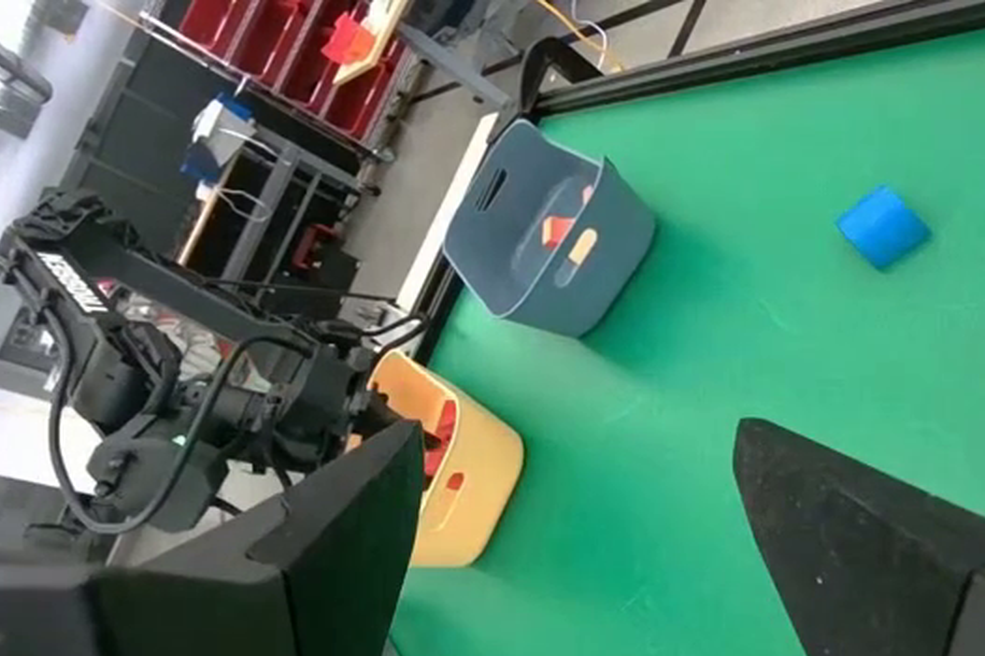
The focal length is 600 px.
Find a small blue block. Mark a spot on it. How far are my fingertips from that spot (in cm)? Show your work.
Where the fingertips would meet: pixel (576, 440), depth ≈ 10.9 cm
Small blue block: pixel (883, 227), depth ≈ 30.4 cm
Forward = object depth − fingertip depth = 30.4 − 10.9 = 19.5 cm
Right of the fingertips ≈ 17.5 cm
Down from the fingertips ≈ -7.4 cm
Total distance = √(forward² + right² + down²) = √(19.5² + 17.5² + (-7.4)²) = 27.2 cm
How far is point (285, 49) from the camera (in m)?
3.542
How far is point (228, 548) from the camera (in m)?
0.061
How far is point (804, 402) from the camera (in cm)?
32.1
